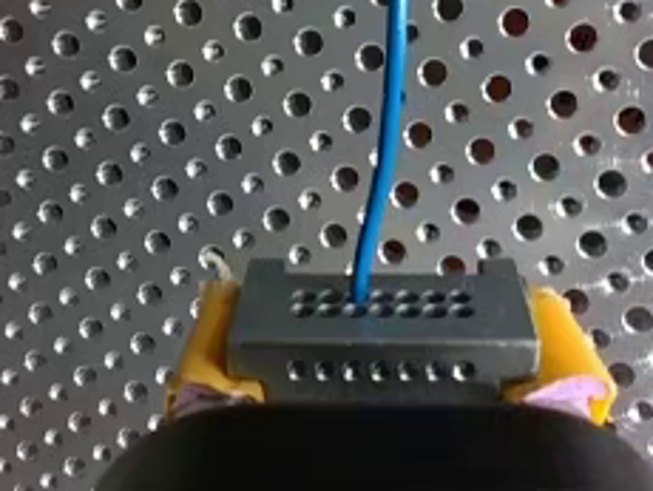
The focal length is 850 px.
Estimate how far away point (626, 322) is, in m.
0.27
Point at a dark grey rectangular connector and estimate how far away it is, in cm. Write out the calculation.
Location: (427, 344)
Edges: (231, 332), (535, 332)
Size in the image = 535 - 231 = 304 px
Actual size ≈ 4.0 cm
Distance from the camera = focal length · actual size / size in the image = 850 · 4.0 / 304 = 11.2 cm
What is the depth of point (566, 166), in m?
0.26
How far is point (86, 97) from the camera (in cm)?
28.6
